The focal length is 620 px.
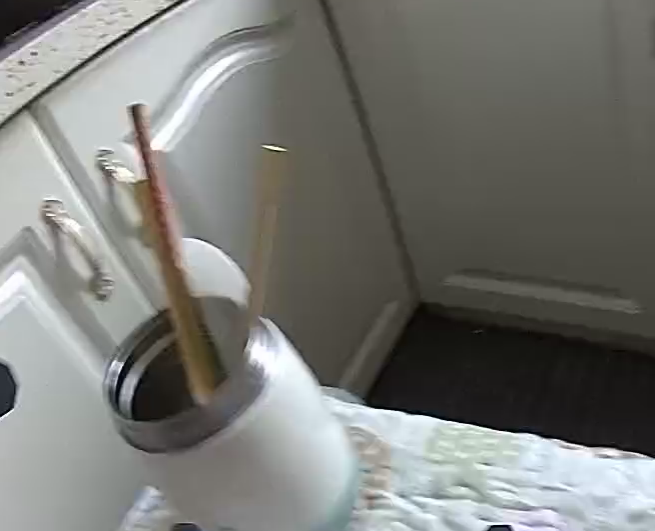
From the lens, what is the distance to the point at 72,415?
51.4 cm

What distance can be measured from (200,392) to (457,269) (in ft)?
2.53

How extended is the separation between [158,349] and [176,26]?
40.2 cm

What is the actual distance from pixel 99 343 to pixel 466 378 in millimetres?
648

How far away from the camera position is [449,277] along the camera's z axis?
3.400 feet

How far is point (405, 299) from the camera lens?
3.542 feet

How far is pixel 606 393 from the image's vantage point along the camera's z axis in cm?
89.7

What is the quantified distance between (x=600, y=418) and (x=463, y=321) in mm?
315

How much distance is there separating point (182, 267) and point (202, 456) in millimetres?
94

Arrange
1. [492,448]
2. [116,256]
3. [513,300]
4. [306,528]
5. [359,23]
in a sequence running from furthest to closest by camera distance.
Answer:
1. [513,300]
2. [359,23]
3. [116,256]
4. [492,448]
5. [306,528]

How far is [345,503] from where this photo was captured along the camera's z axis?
30.9 cm

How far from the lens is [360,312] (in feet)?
3.10

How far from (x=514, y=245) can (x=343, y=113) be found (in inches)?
12.72

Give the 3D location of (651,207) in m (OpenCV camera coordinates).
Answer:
(0.427, -0.093, 0.744)

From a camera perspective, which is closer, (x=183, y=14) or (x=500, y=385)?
(x=183, y=14)

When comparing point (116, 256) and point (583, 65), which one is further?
point (583, 65)

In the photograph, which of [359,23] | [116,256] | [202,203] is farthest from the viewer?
[359,23]

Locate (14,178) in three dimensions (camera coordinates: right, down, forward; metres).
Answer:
(-0.249, -0.079, 0.452)

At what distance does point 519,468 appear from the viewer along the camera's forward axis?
307 millimetres

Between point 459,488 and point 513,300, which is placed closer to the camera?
point 459,488

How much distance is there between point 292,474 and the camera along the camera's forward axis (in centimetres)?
27.6

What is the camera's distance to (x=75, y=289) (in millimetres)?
512

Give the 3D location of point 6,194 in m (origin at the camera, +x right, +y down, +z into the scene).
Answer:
(-0.253, -0.066, 0.446)
